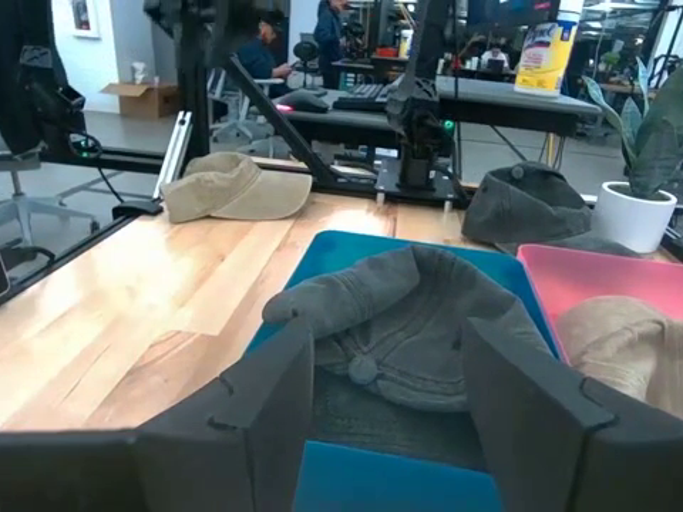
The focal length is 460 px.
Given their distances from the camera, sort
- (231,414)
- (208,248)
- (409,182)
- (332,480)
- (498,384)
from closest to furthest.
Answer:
(231,414) < (498,384) < (332,480) < (208,248) < (409,182)

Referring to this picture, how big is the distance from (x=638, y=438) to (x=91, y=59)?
4.647m

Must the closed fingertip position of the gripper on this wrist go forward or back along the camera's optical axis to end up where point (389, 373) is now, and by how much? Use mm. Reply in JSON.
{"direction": "forward", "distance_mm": 177}

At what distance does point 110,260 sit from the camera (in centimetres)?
49.0

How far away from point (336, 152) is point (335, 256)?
69.3 centimetres

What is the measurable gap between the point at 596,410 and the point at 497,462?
0.029 metres

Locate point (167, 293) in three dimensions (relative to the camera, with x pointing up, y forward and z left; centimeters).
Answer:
(-3.6, 43.9, 16.4)

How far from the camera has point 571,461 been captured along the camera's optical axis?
6.3 cm

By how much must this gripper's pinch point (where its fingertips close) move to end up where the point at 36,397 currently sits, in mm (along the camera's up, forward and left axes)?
(-76, 201, 216)

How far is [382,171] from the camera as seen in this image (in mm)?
797

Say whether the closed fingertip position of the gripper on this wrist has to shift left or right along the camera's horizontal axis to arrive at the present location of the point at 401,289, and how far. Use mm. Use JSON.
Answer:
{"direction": "right", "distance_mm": 27}

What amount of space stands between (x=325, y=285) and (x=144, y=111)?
416.1cm

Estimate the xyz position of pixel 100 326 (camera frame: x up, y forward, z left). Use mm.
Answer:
(-59, 386, 200)

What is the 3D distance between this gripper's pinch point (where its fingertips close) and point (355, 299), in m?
0.176

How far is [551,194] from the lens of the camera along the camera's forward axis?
612mm

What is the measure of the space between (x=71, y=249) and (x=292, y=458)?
1.680 feet

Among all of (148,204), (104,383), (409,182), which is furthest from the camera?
(409,182)

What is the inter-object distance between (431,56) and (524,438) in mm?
676

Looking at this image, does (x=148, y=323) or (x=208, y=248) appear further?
(x=208, y=248)

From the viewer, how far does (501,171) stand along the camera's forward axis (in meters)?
0.626

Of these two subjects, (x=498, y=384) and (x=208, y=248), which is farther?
(x=208, y=248)

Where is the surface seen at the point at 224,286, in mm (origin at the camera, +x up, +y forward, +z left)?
(-30, 460, 116)

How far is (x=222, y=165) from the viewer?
2.167 feet

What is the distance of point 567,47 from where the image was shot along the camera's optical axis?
3.303 ft

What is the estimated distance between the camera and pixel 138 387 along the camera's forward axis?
0.325 metres

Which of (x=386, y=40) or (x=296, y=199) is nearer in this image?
(x=296, y=199)

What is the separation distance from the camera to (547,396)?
69mm
